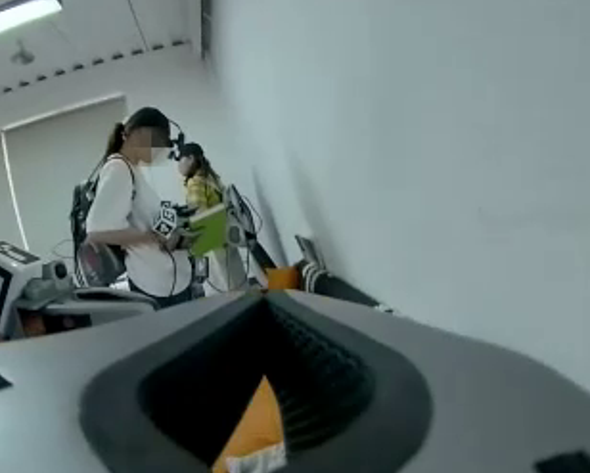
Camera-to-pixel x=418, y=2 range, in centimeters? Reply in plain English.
The depth is 36.2 centimeters.
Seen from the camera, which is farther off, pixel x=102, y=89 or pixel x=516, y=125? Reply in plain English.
Probably pixel x=102, y=89.
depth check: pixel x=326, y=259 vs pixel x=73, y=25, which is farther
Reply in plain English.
My answer is pixel x=73, y=25.
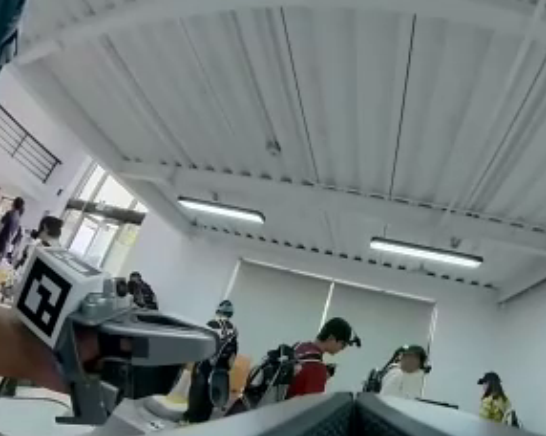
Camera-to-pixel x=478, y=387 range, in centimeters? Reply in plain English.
The depth is 291.0 centimeters.
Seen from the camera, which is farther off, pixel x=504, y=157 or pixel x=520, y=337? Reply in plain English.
Probably pixel x=520, y=337.
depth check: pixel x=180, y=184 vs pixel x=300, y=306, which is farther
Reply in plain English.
My answer is pixel x=300, y=306.
